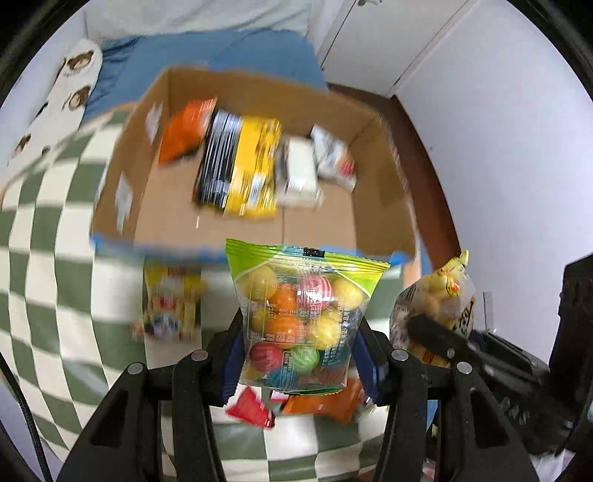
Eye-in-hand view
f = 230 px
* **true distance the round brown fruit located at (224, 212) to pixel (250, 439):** no round brown fruit visible
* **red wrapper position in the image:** (252, 406)
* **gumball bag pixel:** (302, 315)
